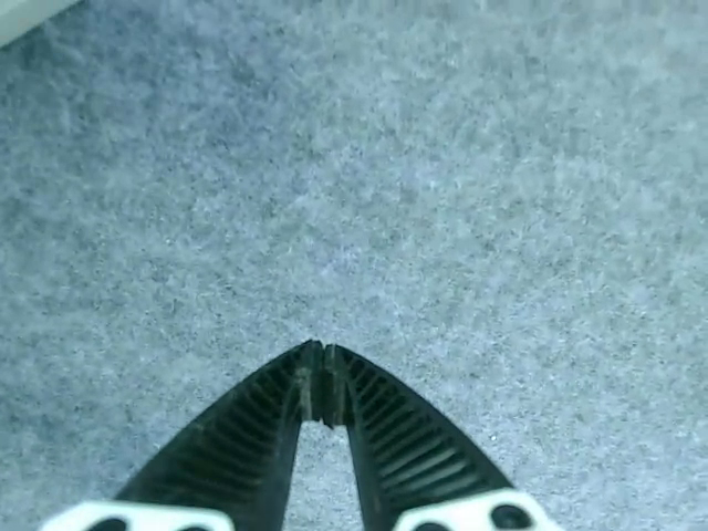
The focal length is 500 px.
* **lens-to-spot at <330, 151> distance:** 17.4 cm
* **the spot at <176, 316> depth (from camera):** 18.8 cm
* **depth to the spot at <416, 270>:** 18.8 cm
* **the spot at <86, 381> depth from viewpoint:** 19.3 cm
